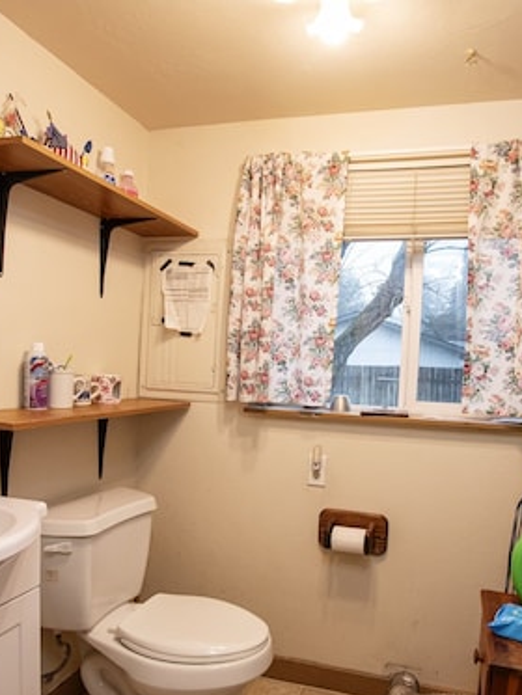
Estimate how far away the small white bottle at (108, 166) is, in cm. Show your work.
Endpoints: (105, 146), (111, 183)
Physical span ≈ 13.2 cm
Span in pixels = √((111 - 105)² + (183 - 146)²) = 37 px
Focal length ≈ 510 px
Distance from the camera = focal length · physical span / span in pixels = 510 · 13.2 / 37 = 181.9 cm
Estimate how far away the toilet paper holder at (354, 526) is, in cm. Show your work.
Endpoints: (317, 528), (388, 537)
Physical span ≈ 28.5 cm
Span in pixels = √((388 - 317)² + (537 - 528)²) = 72 px
Distance from the camera = focal length · physical span / span in pixels = 510 · 28.5 / 72 = 201.9 cm
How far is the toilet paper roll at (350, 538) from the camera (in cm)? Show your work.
Endpoints: (329, 540), (366, 540)
Physical span ≈ 14.2 cm
Span in pixels = 366 - 329 = 37 px
Distance from the camera = focal length · physical span / span in pixels = 510 · 14.2 / 37 = 195.7 cm
